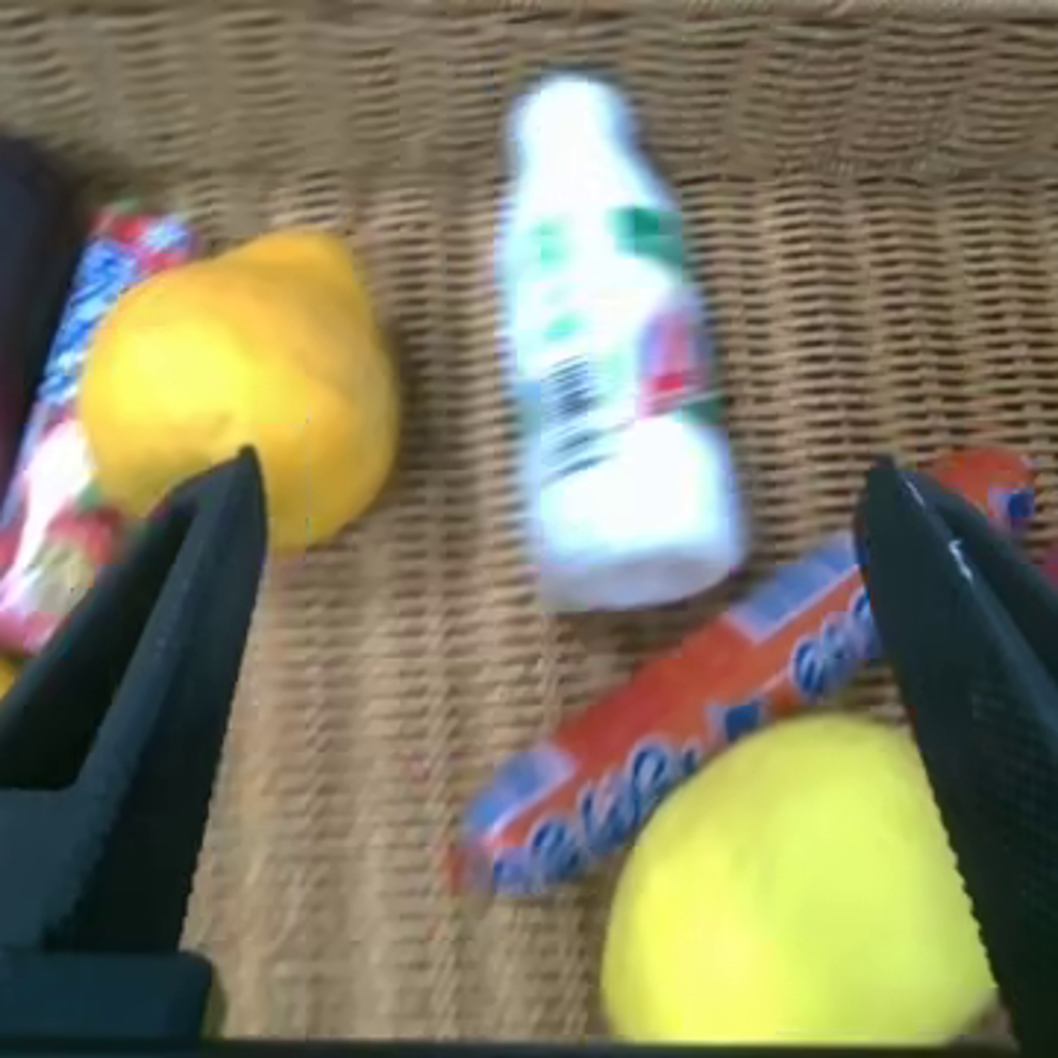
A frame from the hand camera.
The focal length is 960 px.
[request] Before I do anything, I need to know how wide the bottle at (627,471) is. Tell me briefly.
[reply] The bottle at (627,471): about 1.8 in.
[request] need distance the yellow lemon at (236,354) to the bottle at (627,471)
Tell me briefly.
[reply] Roughly 3.4 in.
